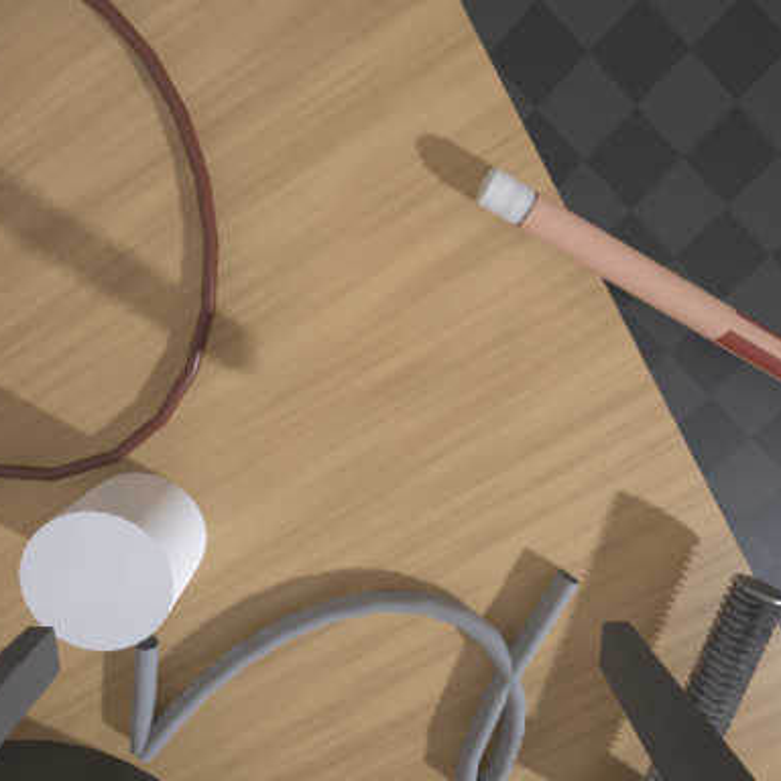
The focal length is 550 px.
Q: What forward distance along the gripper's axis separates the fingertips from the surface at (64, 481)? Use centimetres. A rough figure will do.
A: about 4cm
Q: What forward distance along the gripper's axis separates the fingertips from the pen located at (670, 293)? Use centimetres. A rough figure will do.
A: about 3cm
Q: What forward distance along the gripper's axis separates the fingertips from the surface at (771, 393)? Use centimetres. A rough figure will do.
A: about 4cm
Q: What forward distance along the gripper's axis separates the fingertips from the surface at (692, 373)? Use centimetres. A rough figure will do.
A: about 4cm
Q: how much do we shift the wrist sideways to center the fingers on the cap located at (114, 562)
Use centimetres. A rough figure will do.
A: left: 5cm
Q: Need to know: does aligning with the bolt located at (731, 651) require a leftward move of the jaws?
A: no
